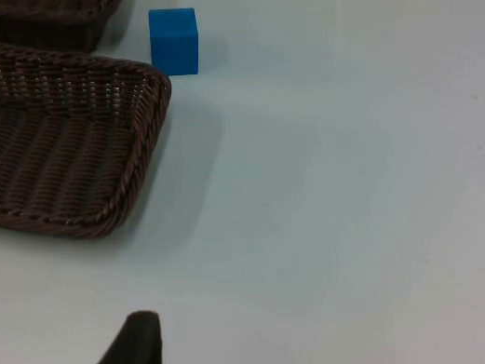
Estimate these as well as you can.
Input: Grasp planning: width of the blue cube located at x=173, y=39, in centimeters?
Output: approximately 4.9 centimeters
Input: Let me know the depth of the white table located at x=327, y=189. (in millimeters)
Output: approximately 502 millimeters
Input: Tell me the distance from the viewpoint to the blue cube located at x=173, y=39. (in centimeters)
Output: approximately 57.1 centimeters
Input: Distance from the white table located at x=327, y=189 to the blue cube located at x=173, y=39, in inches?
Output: approximately 8.5 inches
